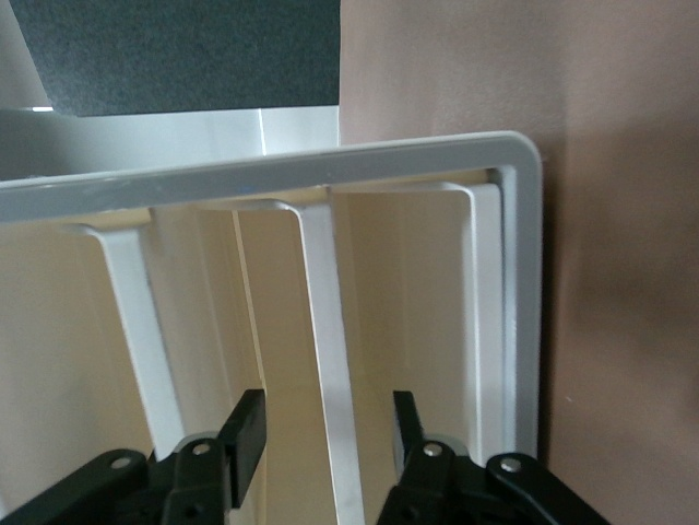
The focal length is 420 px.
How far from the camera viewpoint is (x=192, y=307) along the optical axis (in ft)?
0.670

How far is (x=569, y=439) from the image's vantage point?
0.173 metres

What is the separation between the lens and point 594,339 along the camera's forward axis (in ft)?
0.503

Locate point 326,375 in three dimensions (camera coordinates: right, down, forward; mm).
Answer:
(-11, 44, 170)

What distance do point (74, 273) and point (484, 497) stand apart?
0.229m

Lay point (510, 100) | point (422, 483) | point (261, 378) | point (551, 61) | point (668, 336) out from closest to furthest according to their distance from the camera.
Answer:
point (422, 483) → point (668, 336) → point (551, 61) → point (510, 100) → point (261, 378)

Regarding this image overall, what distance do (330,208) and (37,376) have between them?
151mm

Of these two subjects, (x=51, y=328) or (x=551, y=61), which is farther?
(x=51, y=328)

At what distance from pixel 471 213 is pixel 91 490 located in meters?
0.149

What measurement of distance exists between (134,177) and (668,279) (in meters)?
0.165

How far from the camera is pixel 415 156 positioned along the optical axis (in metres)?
0.150

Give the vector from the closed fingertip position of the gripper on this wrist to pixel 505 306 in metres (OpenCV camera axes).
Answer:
(0.074, -0.046, 0.011)

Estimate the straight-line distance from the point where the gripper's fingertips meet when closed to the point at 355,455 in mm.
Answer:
27

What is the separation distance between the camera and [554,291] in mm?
173

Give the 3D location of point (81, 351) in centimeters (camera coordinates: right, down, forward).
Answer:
(-14.5, 4.5, 22.5)

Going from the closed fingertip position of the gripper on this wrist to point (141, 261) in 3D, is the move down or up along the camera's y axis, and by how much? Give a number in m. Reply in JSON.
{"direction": "up", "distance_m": 0.064}

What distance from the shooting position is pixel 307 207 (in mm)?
151

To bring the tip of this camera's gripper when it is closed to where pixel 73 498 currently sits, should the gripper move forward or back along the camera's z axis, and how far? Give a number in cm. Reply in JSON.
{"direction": "back", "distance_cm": 6.8}

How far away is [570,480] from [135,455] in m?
0.166

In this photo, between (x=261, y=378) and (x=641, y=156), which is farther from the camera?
(x=261, y=378)

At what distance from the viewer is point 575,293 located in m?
0.161

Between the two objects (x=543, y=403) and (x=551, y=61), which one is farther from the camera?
(x=543, y=403)

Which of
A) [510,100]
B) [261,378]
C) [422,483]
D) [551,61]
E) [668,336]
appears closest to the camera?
[422,483]

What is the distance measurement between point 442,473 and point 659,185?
0.332ft

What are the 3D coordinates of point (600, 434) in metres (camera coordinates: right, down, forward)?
(0.092, 0.062, 0.155)

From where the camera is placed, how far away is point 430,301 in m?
0.235

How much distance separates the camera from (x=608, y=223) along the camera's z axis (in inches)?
5.54
